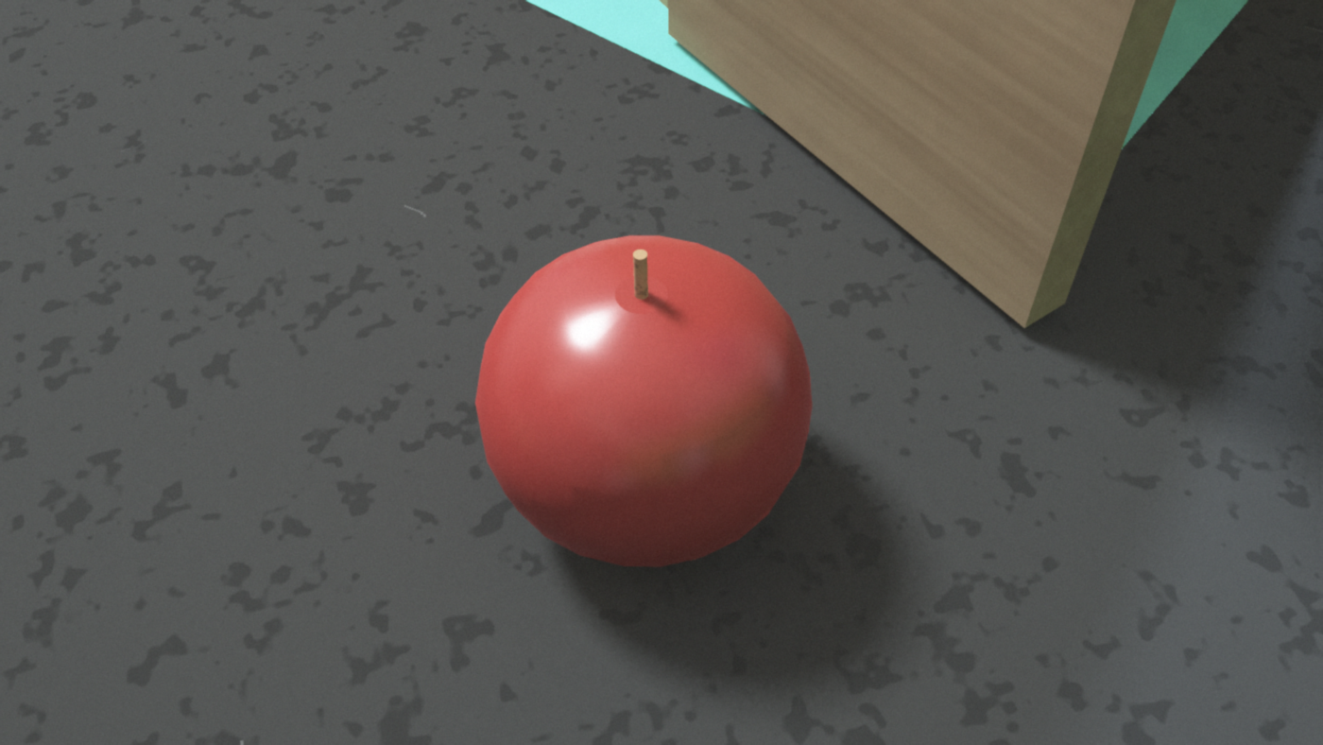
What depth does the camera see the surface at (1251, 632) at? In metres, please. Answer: 0.241m
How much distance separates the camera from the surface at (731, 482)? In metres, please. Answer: 0.216m
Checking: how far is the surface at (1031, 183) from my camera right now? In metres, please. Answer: 0.265m
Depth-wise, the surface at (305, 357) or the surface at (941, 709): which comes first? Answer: the surface at (941, 709)
